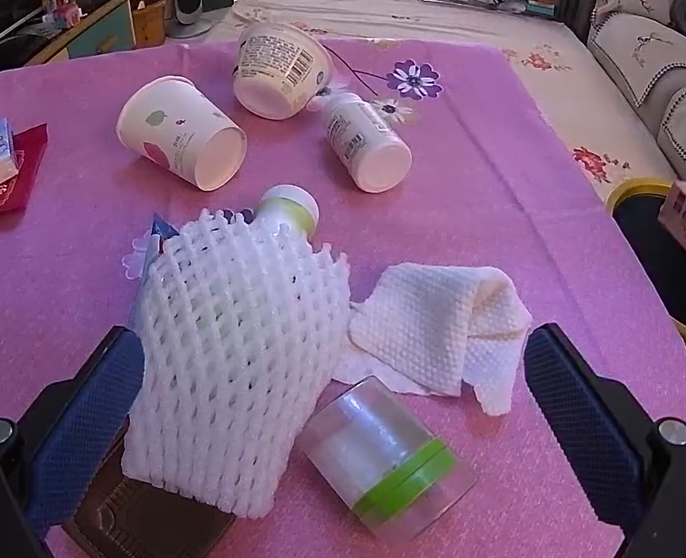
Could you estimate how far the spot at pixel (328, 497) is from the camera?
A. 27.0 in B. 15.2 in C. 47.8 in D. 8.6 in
D.
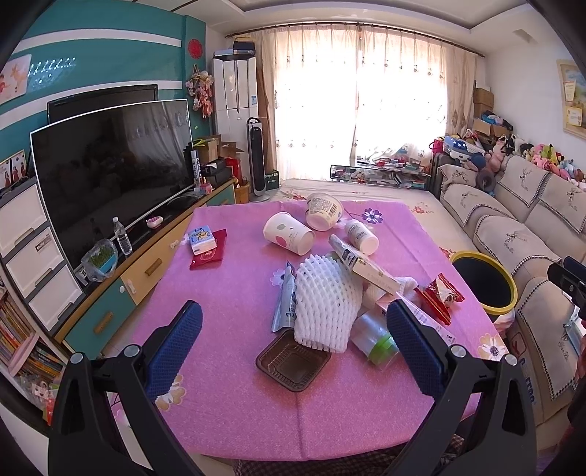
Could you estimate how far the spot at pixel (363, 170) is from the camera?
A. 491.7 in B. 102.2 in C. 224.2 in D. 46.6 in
B.
